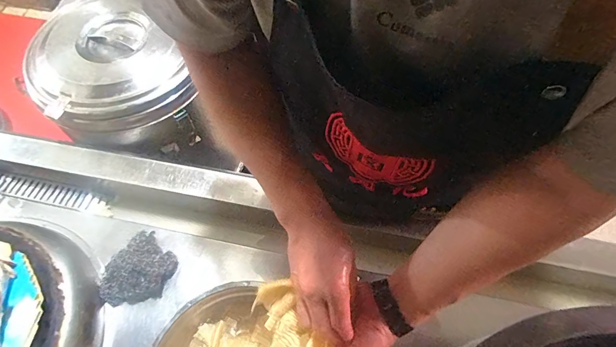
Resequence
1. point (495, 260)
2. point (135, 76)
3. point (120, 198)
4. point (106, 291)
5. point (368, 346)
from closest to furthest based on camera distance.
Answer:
point (495, 260)
point (368, 346)
point (106, 291)
point (135, 76)
point (120, 198)

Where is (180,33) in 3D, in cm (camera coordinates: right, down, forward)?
(-12.6, -13.8, 35.4)

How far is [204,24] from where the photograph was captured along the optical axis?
32.9 centimetres

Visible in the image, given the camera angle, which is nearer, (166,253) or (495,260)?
(495,260)

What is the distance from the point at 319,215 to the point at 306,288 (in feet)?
0.264

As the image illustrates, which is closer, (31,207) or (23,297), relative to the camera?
(23,297)

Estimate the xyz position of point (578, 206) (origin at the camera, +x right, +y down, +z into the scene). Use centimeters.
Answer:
(23.2, 2.8, 30.8)

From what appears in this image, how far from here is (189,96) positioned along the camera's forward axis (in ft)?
2.388

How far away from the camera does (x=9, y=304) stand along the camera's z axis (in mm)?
522

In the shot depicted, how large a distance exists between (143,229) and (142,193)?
0.367 ft

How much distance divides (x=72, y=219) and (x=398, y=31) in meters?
0.760

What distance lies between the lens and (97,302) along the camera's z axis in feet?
2.054

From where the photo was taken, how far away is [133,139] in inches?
29.36

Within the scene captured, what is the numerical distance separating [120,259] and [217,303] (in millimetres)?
209

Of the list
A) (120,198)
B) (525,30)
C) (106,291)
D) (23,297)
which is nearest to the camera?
(525,30)

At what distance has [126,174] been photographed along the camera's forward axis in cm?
69.2

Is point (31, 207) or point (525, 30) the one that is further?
point (31, 207)

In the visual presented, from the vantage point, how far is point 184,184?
680 millimetres

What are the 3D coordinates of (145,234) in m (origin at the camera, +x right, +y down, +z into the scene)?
(-0.312, 0.117, 0.688)

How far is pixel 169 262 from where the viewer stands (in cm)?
64.4

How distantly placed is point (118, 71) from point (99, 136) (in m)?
0.138

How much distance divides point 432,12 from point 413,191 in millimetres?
268

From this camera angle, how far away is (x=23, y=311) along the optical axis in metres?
0.519
